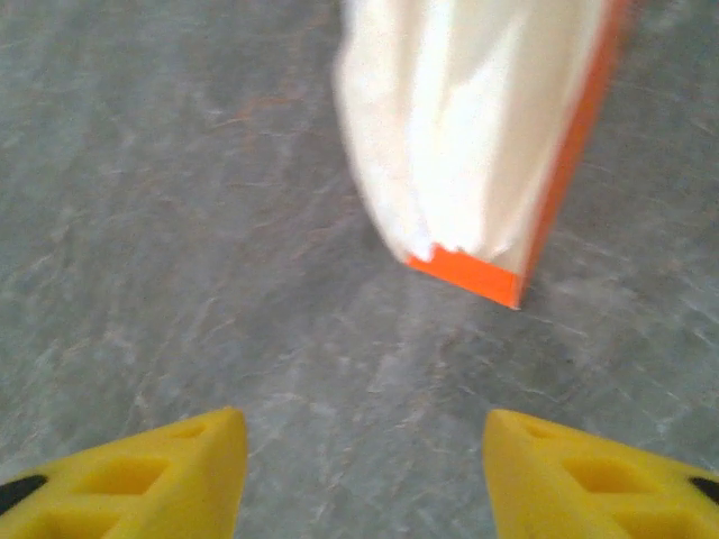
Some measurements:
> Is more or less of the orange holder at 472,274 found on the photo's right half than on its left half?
More.
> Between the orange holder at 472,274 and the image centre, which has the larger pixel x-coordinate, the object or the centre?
The object.
